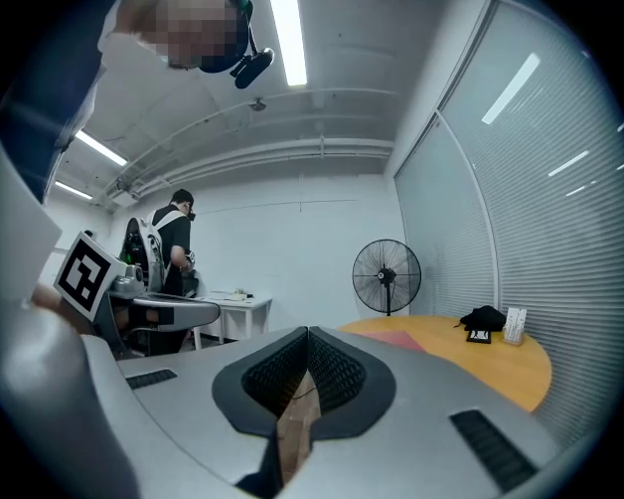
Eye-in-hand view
Prompt: So how much further back is pixel <224, 236> than the standing fan at <387, 273>, then?
Response: by 69 cm

Prompt: Find the distance between pixel <363, 277> and the camera.
Response: Close to 156 cm.

Prompt: What is the distance between the standing fan at <387, 273> and pixel <226, 184>, measured point to point?
Response: Looks like 286 cm.

Prompt: If I drew a straight line from pixel <221, 285> to pixel <365, 169>, how long would it be?
Response: My estimate is 285 cm.

Prompt: Distance of pixel <365, 169> from the lens?
Response: Somewhere near 219 cm.

Prompt: What's the extra depth of pixel <226, 184> beyond pixel <236, 313>?
Response: Pixel <226, 184> is farther by 45 cm.

Prompt: Roughly how far is pixel <236, 313> from pixel <363, 277> in the actual scene?
Response: That's roughly 177 cm.

